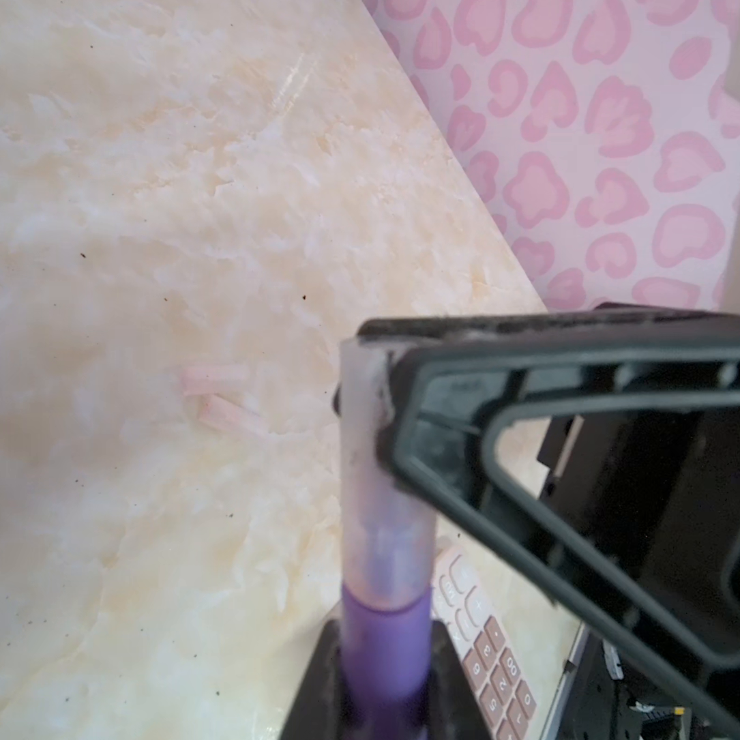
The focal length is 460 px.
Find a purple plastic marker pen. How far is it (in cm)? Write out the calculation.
Location: (395, 733)
Edges: (342, 566), (432, 566)
Size in the image = 432 - 342 = 90 px
True size ≈ 1.4 cm
Distance = focal length * true size / size in the image = 460 * 1.4 / 90 = 7.2 cm
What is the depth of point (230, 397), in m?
0.27
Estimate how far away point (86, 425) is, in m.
0.22
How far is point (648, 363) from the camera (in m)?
0.07
